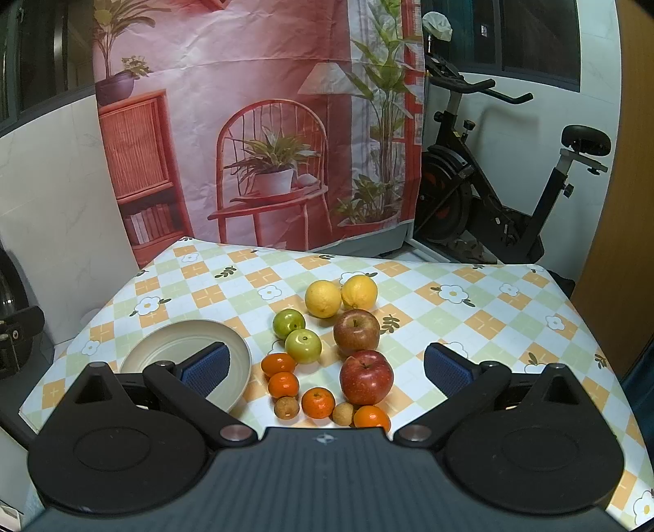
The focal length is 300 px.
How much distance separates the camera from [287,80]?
0.862m

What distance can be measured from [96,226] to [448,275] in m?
1.253

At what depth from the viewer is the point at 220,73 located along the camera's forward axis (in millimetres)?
745

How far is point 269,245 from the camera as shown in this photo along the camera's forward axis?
1123 millimetres

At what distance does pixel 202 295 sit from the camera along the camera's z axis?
20.99 inches

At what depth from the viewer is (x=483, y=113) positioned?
129.9cm

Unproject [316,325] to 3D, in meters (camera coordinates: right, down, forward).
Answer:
(-0.012, 0.086, 0.464)

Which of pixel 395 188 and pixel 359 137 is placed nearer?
pixel 359 137

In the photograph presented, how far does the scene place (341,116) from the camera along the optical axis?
1.034m

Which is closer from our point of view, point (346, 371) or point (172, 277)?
point (346, 371)

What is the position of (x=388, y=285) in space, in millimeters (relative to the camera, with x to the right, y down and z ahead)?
(116, 30, 547)

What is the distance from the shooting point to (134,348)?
38.0 cm

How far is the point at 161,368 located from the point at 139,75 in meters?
0.917

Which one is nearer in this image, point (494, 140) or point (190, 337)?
point (190, 337)

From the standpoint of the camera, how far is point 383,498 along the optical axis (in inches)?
1.52

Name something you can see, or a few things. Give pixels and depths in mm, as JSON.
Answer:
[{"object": "exercise bike", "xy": [486, 187], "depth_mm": 1171}, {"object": "table", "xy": [469, 323], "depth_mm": 447}, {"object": "beige plate", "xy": [163, 347], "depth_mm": 406}, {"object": "printed backdrop", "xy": [253, 122], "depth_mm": 880}]

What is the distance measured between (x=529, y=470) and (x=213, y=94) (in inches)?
39.15

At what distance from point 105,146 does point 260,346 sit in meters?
0.750
